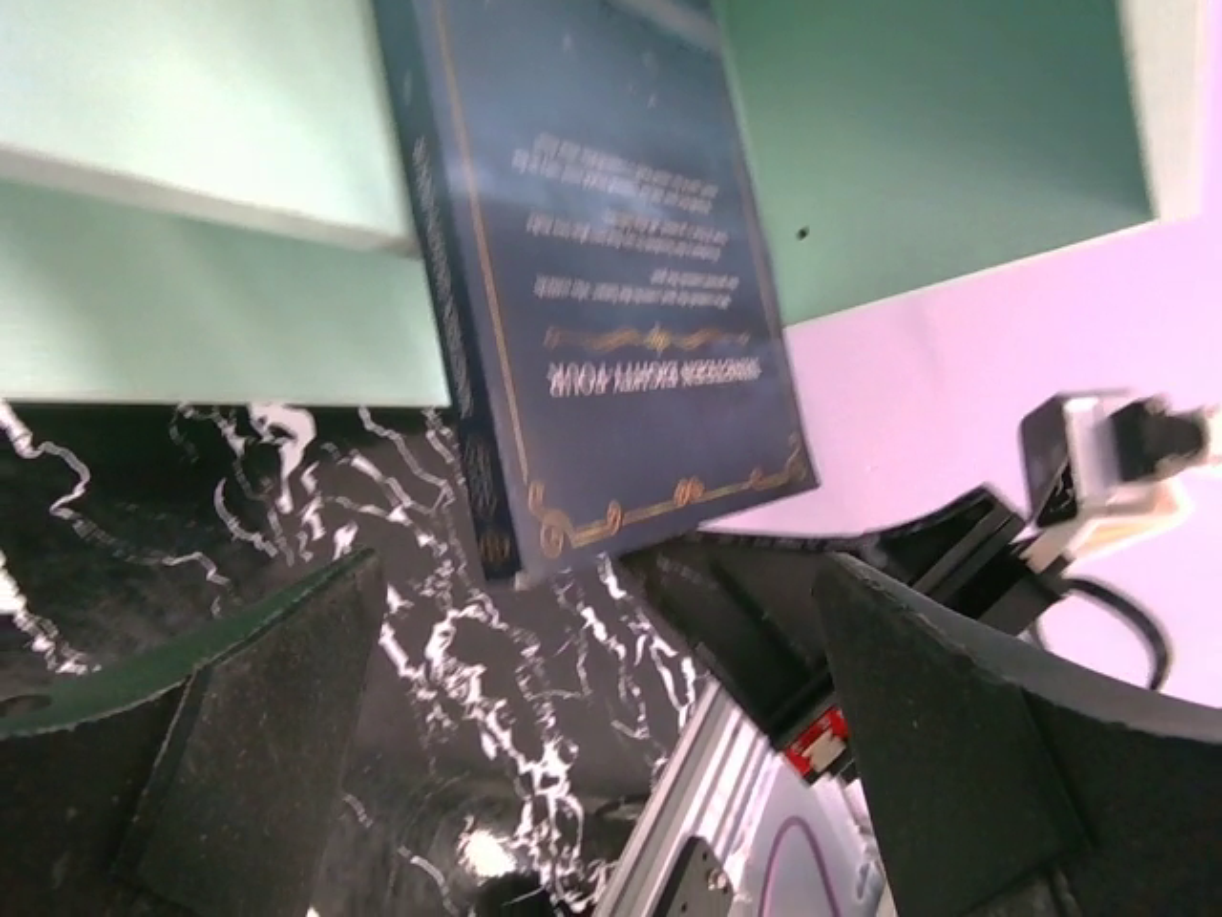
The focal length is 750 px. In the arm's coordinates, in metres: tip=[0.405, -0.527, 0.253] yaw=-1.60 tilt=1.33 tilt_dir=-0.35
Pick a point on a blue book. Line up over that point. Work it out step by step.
Blue book: at (583, 205)
Spot straight below the gripper: (536, 570)
Error right in the image ≈ 0.010 m
Error up in the image ≈ 0.098 m
Image right, in the arm's axes = (cos(yaw), sin(yaw)) = (cos(-1.60), sin(-1.60)) = (-0.029, -1.000)
Image up, in the arm's axes = (-sin(yaw), cos(yaw)) = (1.000, -0.029)
Move = error right × image right + error up × image up = 0.010 × (-0.029, -1.000) + 0.098 × (1.000, -0.029) = (0.098, -0.013) m
Goal = tip + move = (0.405, -0.527) + (0.098, -0.013) = (0.503, -0.540) m
Distance to move = √(0.098² + (-0.013)²) = 0.099 m
Lined up already (within 0.02 m)? 0.099 ≥ 0.02, so no
